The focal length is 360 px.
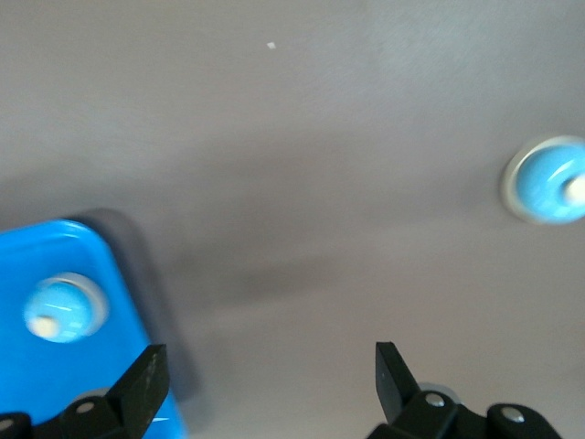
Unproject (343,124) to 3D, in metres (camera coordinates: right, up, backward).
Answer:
(0.038, 0.076, -0.279)

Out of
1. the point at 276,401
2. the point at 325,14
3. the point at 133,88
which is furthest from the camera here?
the point at 276,401

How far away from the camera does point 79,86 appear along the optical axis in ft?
0.939

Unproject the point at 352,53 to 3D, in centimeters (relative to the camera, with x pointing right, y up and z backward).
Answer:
(4.3, 12.5, -26.4)

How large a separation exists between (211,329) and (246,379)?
65 millimetres

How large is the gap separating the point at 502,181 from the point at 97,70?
0.337 meters

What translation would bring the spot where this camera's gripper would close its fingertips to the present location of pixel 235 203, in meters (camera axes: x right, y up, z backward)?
(-0.040, 0.075, -0.140)

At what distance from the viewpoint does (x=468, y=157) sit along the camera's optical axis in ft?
0.913

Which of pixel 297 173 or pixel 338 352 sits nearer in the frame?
pixel 297 173

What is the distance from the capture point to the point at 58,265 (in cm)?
33.5

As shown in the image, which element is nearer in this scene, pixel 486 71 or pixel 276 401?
pixel 486 71

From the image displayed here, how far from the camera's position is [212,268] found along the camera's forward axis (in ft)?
1.061

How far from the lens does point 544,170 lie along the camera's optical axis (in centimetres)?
24.7

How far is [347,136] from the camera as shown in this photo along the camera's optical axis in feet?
0.922

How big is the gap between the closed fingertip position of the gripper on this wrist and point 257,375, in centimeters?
21.5

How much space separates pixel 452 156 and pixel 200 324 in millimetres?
271

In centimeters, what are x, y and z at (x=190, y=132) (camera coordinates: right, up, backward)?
(-8.6, 7.3, -29.0)

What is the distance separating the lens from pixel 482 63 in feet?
0.848

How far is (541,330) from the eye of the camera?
31.6 centimetres

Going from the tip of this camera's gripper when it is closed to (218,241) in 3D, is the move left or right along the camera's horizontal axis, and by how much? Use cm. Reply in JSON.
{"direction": "left", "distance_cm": 5.8}

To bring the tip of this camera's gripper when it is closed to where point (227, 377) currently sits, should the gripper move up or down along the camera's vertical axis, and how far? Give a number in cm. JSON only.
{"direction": "down", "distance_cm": 9.9}

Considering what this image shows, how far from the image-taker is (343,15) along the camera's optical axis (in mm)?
257

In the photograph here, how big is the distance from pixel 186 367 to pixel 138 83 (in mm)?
271

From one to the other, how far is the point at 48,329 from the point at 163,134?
0.646ft

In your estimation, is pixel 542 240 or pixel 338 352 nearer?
pixel 542 240

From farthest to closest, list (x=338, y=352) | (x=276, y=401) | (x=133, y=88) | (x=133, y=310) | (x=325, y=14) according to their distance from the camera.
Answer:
(x=276, y=401)
(x=338, y=352)
(x=133, y=310)
(x=133, y=88)
(x=325, y=14)

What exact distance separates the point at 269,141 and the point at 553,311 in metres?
0.289
